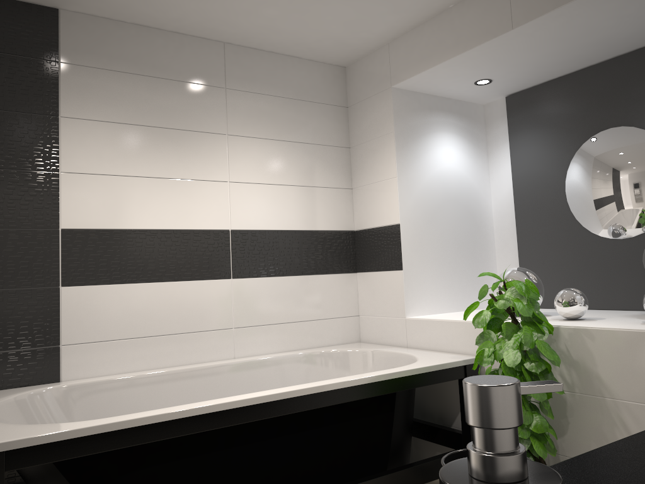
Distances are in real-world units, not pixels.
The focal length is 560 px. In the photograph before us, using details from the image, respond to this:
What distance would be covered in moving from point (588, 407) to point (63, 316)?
2.41 metres

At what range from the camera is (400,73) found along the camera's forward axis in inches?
132

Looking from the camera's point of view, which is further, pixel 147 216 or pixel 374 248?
pixel 374 248

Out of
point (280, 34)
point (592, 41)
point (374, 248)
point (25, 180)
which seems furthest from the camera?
point (374, 248)

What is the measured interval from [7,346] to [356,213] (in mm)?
2117

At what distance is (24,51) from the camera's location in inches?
107

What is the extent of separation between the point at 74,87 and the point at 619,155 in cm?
289

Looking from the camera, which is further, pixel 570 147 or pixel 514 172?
pixel 514 172

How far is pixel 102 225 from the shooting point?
2.83 meters

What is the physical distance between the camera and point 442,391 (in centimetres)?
303

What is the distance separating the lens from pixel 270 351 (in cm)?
328

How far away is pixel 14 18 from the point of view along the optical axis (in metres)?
2.70

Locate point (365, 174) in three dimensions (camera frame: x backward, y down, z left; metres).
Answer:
(-3.62, -0.32, -0.28)

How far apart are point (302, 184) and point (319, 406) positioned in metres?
1.60

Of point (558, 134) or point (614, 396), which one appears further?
point (558, 134)

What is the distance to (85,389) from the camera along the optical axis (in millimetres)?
2620

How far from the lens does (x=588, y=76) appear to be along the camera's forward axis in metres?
3.22

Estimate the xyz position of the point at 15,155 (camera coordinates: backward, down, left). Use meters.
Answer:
(-2.64, -0.32, 1.45)

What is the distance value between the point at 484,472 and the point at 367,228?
3.32 metres

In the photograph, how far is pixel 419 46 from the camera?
322cm

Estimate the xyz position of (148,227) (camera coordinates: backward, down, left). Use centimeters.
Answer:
(-296, 2, 92)

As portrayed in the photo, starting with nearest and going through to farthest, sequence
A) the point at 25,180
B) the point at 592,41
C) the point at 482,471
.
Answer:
the point at 482,471 < the point at 25,180 < the point at 592,41

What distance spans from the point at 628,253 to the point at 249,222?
2.11 metres
